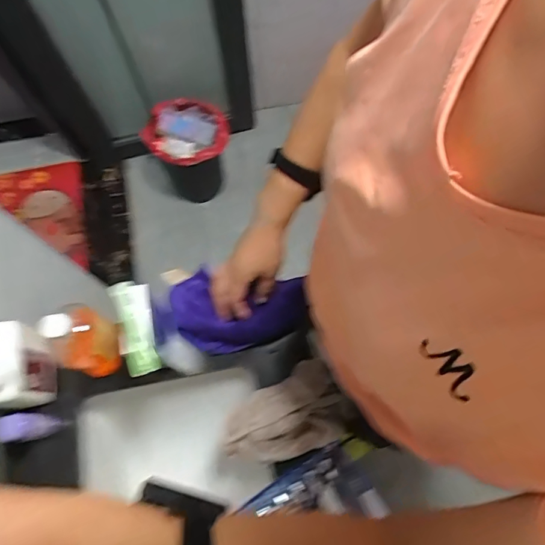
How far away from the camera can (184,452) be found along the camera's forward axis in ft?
2.57

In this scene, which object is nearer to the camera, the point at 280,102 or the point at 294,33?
the point at 294,33

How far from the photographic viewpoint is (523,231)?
0.19m

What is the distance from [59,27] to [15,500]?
1710mm

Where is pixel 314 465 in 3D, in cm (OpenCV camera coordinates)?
(5.9, 27.4, 64.3)

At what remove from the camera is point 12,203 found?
1700mm

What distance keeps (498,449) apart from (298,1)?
1.54 metres

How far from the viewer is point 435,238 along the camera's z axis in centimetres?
24.1

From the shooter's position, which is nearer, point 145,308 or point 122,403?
point 145,308

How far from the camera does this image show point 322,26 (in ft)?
5.13

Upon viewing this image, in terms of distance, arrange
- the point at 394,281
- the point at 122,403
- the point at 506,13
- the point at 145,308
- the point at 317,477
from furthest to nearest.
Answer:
the point at 122,403, the point at 317,477, the point at 145,308, the point at 394,281, the point at 506,13

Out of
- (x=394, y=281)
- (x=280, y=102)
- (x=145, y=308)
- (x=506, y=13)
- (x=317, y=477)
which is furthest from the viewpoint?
(x=280, y=102)

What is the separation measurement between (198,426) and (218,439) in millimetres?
41

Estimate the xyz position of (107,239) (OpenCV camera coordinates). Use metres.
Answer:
(-0.597, -0.121, 1.640)

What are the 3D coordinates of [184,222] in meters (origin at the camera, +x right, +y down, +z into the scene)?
(-0.320, -0.180, 1.648)

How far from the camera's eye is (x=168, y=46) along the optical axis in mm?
1627

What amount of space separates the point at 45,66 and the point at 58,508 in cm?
176.8

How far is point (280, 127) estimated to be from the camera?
1.78 m

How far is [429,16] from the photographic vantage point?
25.6 centimetres

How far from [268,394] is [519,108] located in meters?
0.53

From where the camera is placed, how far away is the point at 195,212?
65.63 inches

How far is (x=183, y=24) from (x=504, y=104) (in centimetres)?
153.9
